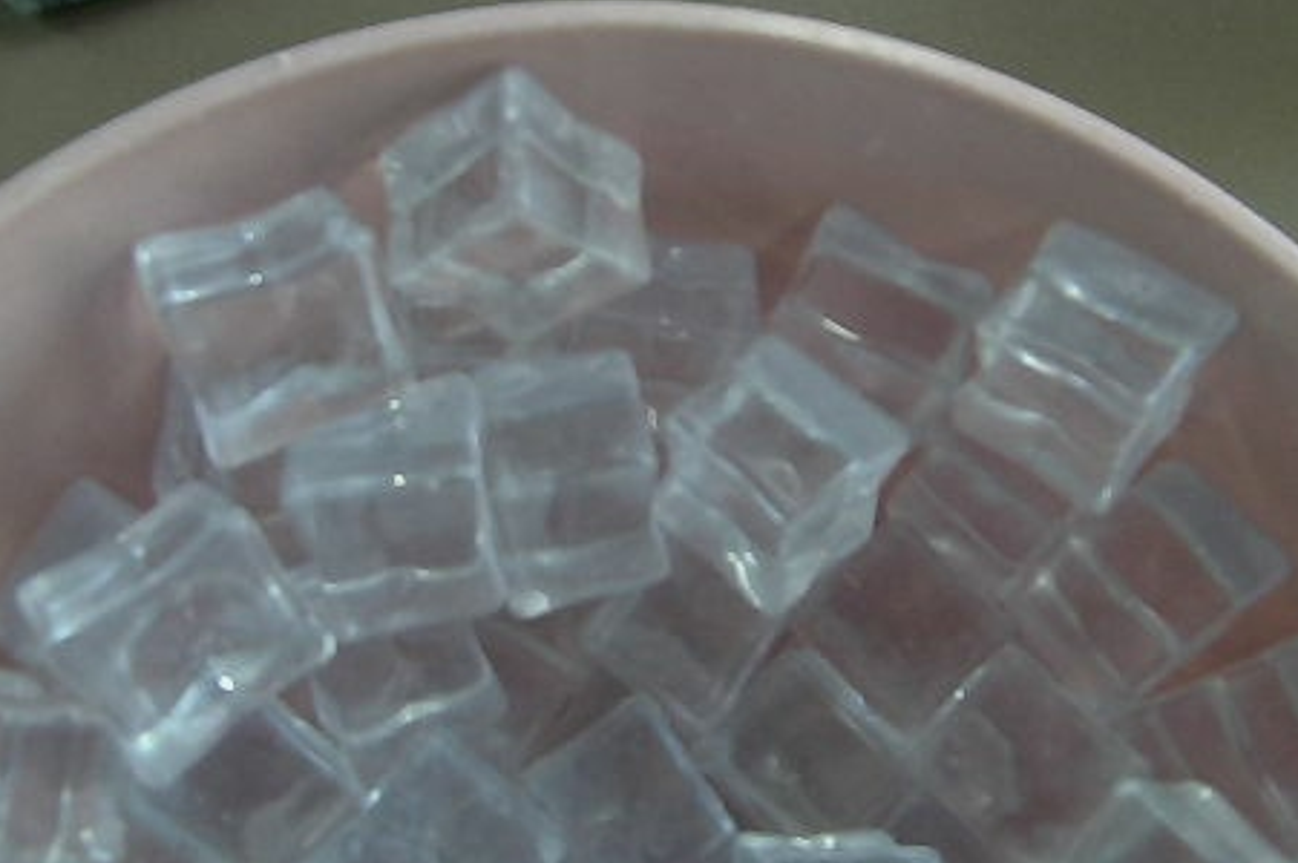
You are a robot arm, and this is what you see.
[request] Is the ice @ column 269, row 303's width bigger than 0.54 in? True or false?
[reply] True.
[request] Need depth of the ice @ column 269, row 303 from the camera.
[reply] 6.0 in, roughly.
